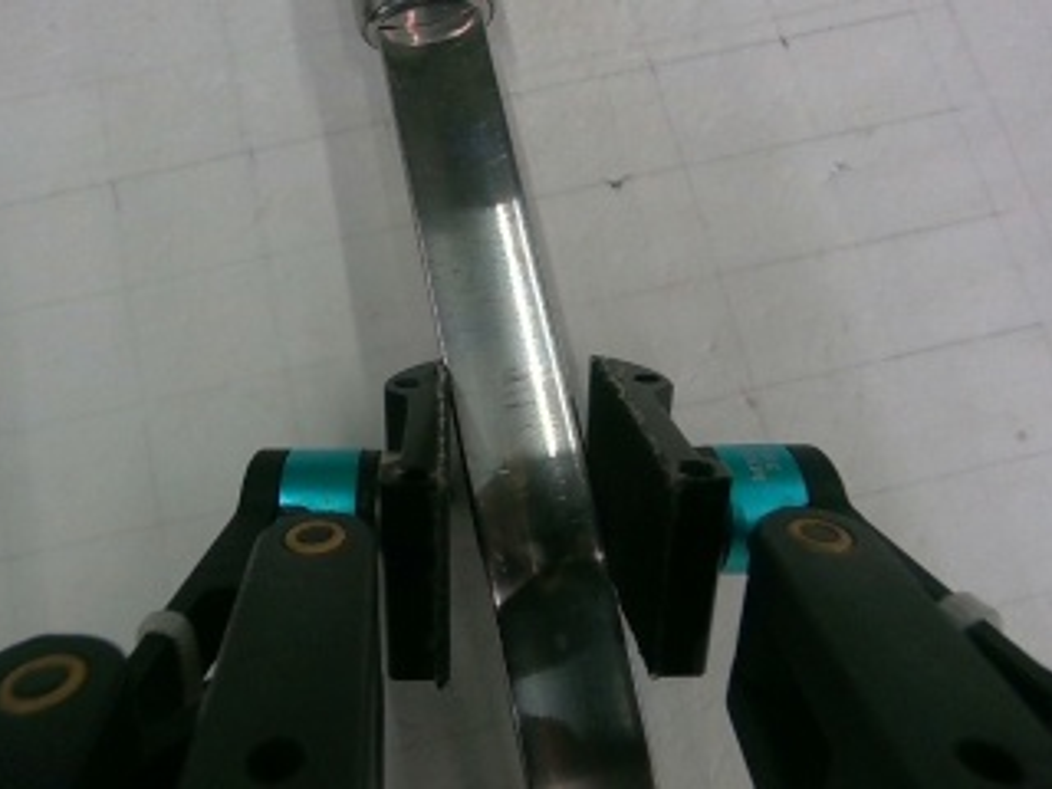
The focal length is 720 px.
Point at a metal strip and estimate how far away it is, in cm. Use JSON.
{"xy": [501, 330], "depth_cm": 9.2}
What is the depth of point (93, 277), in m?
0.119
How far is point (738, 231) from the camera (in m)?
0.118
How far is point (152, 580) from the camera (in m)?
0.110
